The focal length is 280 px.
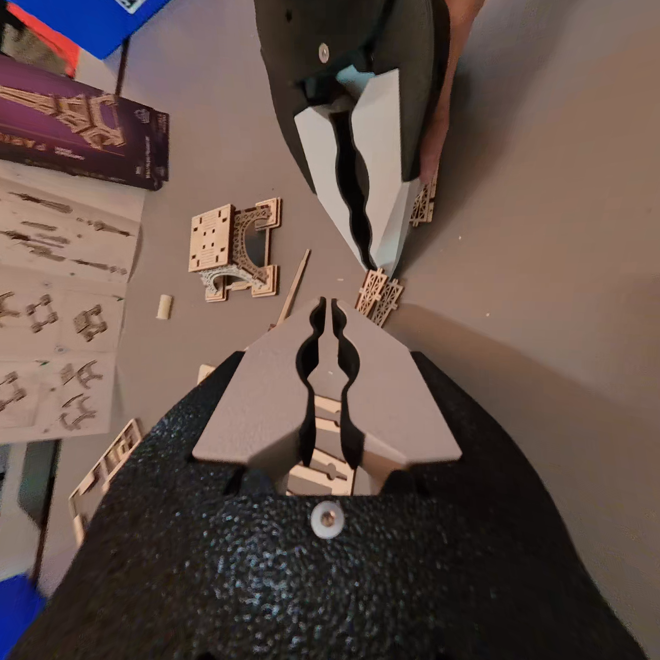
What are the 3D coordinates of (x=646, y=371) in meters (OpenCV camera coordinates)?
(0.144, 0.019, 0.126)

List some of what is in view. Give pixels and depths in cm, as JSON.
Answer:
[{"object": "small pale peg", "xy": [165, 306], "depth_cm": 29.1}]

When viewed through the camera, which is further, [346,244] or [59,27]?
[59,27]

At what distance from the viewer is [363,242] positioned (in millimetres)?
170

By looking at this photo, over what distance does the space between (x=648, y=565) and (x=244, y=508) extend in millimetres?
183

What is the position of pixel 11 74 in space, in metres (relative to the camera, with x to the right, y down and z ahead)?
(-0.300, -0.240, 0.261)

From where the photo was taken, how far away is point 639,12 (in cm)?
13.7

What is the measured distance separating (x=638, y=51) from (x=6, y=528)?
865 millimetres

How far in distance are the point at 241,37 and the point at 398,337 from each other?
34.4cm

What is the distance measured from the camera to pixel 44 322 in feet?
0.955

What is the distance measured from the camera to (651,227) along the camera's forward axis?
129 mm

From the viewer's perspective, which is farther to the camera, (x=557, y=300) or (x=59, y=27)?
(x=59, y=27)

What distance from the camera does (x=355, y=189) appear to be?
0.529 ft

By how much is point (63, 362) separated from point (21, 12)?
230.8cm

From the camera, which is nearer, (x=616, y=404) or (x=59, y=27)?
(x=616, y=404)

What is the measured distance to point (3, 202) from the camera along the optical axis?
266 mm

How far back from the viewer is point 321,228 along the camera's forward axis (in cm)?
21.6

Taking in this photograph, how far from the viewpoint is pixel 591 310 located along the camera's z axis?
0.137 m
